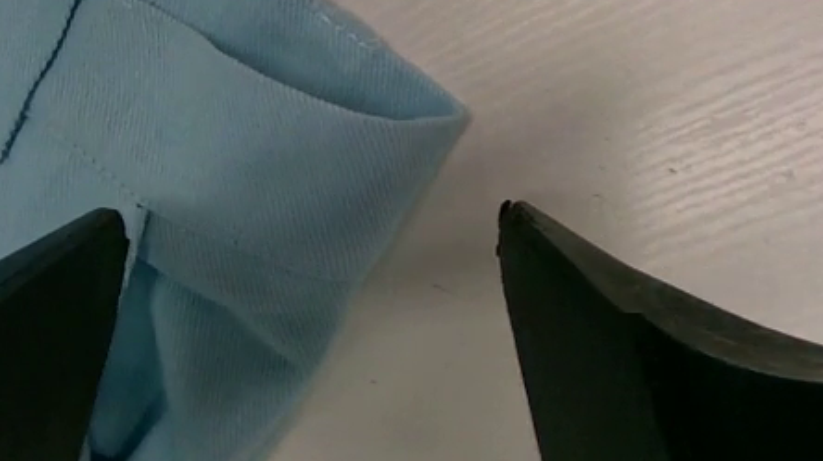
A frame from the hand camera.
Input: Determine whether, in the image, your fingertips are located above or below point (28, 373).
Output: Above.
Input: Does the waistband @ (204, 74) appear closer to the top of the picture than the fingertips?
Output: Yes.
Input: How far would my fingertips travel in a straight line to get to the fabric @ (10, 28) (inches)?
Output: 3.6 inches.
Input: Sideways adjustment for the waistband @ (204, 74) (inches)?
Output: Left: 1.0 inches.
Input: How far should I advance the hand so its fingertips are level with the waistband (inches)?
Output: 1.4 inches.
